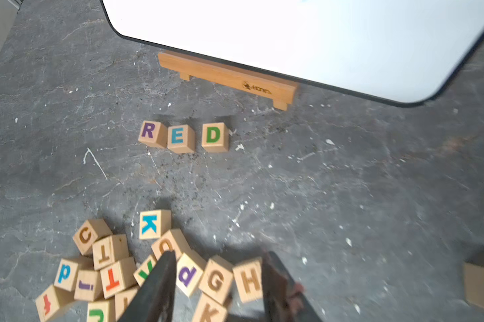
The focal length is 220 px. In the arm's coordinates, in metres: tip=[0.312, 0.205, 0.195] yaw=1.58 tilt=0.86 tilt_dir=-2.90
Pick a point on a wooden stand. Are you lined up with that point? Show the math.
Wooden stand: at (276, 88)
Going straight down, the gripper lands at: (263, 240)
Error right in the image ≈ 0.028 m
Error up in the image ≈ 0.150 m
Image right, in the arm's axes = (cos(yaw), sin(yaw)) = (cos(1.58), sin(1.58)) = (-0.009, 1.000)
Image up, in the arm's axes = (-sin(yaw), cos(yaw)) = (-1.000, -0.009)
Move = error right * image right + error up * image up = 0.028 * (-0.009, 1.000) + 0.150 * (-1.000, -0.009) = (-0.150, 0.027) m
Target = tip + move = (0.312, 0.205) + (-0.150, 0.027) = (0.162, 0.232) m
Length of the move = sqrt((-0.150)^2 + 0.027^2) = 0.152 m
Lined up (within 0.02 m)? 0.152 >= 0.02, so no
